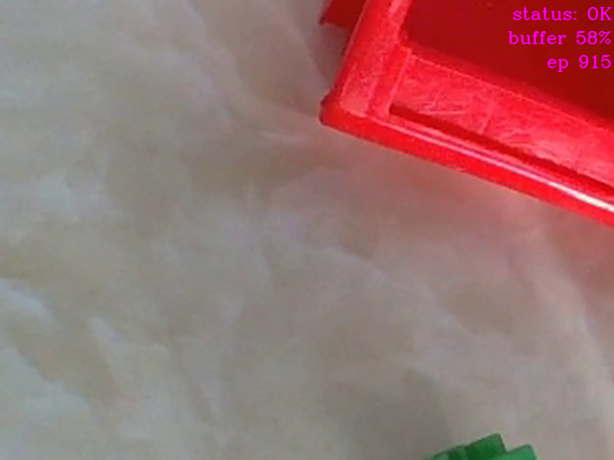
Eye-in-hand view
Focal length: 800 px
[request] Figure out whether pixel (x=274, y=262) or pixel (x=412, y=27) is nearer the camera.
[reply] pixel (x=274, y=262)
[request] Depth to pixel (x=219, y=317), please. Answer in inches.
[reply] approximately 8.1 inches
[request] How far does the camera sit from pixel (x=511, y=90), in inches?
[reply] approximately 8.4 inches
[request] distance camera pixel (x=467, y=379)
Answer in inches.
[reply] approximately 8.8 inches
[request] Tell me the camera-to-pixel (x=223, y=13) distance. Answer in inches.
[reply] approximately 9.6 inches
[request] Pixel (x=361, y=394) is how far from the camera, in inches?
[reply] approximately 8.3 inches
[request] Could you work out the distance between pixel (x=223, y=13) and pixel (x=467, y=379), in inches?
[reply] approximately 5.2 inches
